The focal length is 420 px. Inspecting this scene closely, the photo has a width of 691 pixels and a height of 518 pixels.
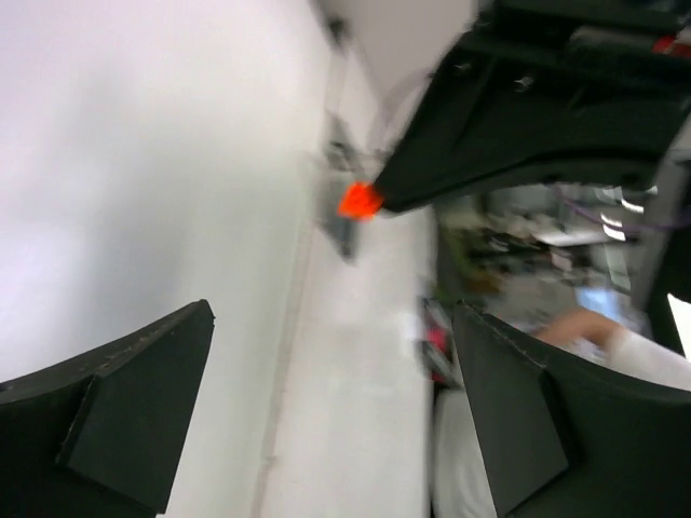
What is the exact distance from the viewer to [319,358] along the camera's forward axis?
51.5 cm

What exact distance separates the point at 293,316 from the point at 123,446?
386 mm

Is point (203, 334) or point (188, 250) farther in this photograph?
point (188, 250)

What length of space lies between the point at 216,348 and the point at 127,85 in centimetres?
21.6

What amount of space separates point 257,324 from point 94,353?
1.059 feet

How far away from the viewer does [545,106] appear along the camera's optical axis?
0.182m

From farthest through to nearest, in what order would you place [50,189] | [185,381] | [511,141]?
1. [50,189]
2. [511,141]
3. [185,381]

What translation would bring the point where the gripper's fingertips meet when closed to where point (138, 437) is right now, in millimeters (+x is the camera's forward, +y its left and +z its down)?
(-50, 43, 24)

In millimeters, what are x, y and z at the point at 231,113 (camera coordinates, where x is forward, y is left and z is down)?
(415, 116, -143)

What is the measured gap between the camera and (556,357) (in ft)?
0.300

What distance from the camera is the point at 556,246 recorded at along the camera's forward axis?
3.872 m

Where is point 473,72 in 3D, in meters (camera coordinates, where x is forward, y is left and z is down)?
(0.196, -0.058, -0.087)

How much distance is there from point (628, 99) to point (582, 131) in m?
0.018

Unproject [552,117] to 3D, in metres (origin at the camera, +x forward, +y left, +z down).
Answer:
(0.178, -0.086, -0.061)

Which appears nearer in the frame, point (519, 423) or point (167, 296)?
point (519, 423)

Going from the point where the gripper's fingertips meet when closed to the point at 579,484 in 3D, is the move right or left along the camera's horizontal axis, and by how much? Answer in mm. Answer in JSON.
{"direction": "right", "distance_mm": 45}

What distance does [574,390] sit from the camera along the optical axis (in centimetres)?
7.1

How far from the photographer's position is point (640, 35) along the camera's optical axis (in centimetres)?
16.0

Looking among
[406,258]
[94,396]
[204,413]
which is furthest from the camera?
[406,258]

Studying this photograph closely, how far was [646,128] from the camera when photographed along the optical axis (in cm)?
16.3

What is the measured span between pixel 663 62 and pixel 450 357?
1047 millimetres

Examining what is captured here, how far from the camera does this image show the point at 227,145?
1.325 feet

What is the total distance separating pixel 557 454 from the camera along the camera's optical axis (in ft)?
0.250

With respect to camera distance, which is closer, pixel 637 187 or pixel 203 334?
pixel 203 334

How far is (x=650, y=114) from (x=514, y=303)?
12.161 feet

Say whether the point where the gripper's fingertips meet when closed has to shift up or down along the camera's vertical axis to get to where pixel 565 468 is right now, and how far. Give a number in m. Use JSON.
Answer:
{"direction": "down", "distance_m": 0.018}

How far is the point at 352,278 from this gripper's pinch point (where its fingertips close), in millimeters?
491
